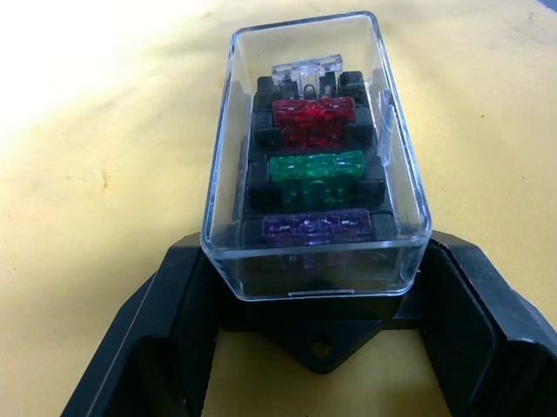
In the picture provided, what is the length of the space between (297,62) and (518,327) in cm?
9.4

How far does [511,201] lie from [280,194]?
0.238ft

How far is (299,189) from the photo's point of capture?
80 millimetres

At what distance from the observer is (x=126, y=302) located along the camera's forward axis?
0.06 m

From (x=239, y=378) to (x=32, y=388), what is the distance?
5.1 centimetres

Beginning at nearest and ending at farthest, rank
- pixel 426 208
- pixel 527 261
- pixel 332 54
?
1. pixel 426 208
2. pixel 527 261
3. pixel 332 54

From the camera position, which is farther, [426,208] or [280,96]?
[280,96]

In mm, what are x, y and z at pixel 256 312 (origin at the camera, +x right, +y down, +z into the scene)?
(-5, 23, 75)

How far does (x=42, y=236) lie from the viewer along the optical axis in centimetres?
11.4

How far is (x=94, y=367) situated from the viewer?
56 mm

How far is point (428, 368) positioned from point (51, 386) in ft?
0.30

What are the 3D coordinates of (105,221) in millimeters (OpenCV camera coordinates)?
(-58, 5, 114)

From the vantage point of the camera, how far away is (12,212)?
0.405ft

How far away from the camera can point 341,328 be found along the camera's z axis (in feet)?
0.25

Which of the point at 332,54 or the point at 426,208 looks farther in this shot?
the point at 332,54

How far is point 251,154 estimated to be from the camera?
9.7 centimetres

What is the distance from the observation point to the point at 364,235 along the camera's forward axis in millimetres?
66
